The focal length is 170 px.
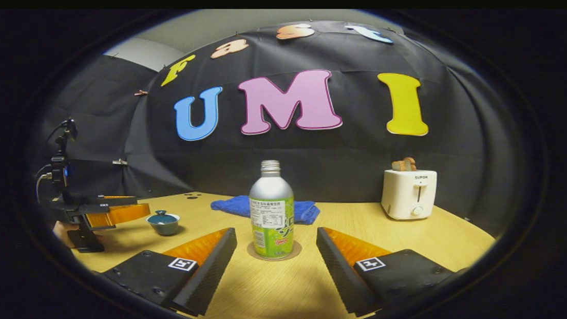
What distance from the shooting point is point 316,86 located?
0.512 meters

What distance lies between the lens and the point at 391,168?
18.51 inches

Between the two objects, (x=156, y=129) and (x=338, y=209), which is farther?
(x=156, y=129)

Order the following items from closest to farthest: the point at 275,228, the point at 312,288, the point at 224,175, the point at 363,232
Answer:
the point at 312,288
the point at 275,228
the point at 363,232
the point at 224,175

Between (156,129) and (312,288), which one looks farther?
(156,129)

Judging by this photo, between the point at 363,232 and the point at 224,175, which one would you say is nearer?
the point at 363,232

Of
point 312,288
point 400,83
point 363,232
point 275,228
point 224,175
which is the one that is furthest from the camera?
point 224,175

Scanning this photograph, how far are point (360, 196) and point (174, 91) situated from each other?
43.13 inches

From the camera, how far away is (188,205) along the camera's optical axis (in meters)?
0.547

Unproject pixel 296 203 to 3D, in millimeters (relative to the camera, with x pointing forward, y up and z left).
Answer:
(500, -156, -42)

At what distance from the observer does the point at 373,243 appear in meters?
0.240

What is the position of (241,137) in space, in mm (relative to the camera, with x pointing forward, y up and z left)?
(625, 100, 165)

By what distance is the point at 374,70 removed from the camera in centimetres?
43.5

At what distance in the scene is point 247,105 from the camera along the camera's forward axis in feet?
1.955

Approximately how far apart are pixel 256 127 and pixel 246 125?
44 millimetres

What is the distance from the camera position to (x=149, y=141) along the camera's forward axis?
2.712ft

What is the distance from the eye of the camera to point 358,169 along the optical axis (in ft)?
1.688

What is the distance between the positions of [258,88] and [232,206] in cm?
49.6

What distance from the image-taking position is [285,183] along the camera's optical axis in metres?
0.238

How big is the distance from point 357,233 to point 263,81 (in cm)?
63.1

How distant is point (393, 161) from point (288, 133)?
0.383 m

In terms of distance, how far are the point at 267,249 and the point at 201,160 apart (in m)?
0.627

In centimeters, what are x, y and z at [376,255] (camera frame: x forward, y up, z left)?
(7.9, -7.1, -6.4)
